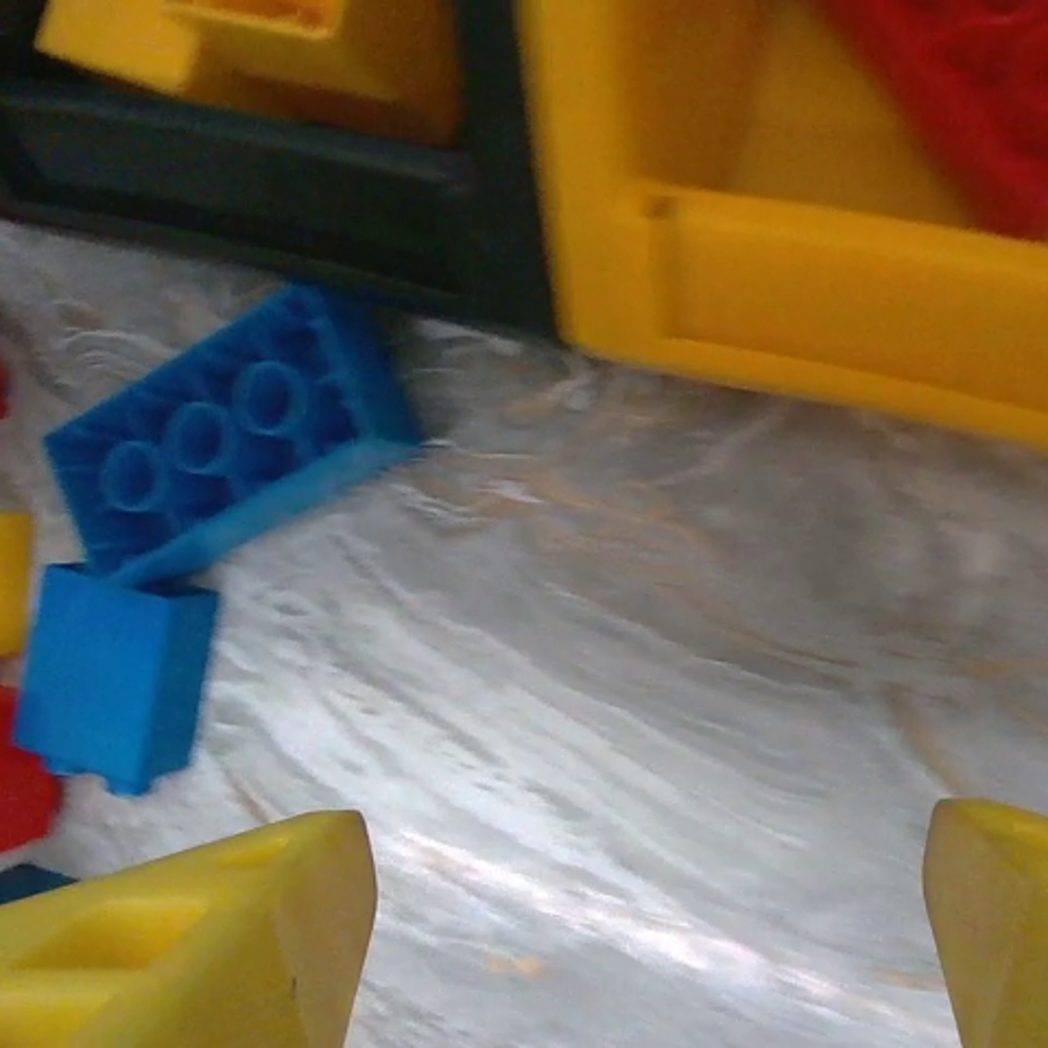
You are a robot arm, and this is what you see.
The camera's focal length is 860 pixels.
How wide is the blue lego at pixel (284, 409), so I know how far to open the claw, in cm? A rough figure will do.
Around 4 cm, I'd say.
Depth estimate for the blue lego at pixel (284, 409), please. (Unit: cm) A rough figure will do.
About 15 cm.
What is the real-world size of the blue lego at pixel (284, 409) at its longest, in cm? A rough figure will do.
Roughly 7 cm.
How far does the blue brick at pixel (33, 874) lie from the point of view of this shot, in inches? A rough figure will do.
I'd estimate 7 in.
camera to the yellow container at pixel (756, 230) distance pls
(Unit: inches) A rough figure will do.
It's roughly 4 in from the lens.
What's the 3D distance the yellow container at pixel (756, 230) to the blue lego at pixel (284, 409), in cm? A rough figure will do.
Just about 9 cm.
